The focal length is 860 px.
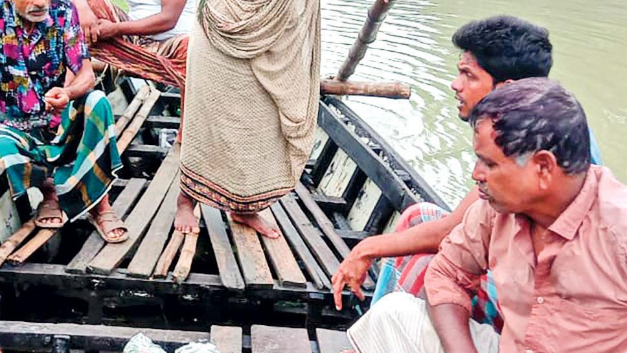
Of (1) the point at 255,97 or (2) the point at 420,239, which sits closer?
(2) the point at 420,239

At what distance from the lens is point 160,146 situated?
5243 mm

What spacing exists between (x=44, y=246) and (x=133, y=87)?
2.89 metres

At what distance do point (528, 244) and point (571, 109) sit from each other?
313mm

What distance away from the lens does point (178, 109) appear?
584 cm

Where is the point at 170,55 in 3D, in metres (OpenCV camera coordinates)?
(-0.76, -0.65, 4.53)

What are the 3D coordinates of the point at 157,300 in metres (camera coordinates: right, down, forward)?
(-0.58, 0.46, 3.15)

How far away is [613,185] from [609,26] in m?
9.54

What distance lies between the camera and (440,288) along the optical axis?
2.03 metres

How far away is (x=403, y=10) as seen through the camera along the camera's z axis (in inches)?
469

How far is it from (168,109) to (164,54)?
131 centimetres

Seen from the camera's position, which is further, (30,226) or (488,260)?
(30,226)

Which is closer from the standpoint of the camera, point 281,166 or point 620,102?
point 281,166

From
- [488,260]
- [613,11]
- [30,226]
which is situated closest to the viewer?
[488,260]

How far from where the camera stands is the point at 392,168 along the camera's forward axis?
3.70 m

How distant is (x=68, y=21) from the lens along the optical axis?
3.37 meters

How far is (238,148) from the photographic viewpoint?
3404 millimetres

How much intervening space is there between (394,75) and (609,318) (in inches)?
264

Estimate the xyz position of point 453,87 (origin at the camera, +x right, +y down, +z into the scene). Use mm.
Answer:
(376, -244, 2417)

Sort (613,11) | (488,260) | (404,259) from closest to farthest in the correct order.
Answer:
(488,260) → (404,259) → (613,11)

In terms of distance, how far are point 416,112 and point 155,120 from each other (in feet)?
9.03

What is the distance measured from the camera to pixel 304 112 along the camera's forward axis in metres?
3.46

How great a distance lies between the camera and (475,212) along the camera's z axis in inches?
80.2
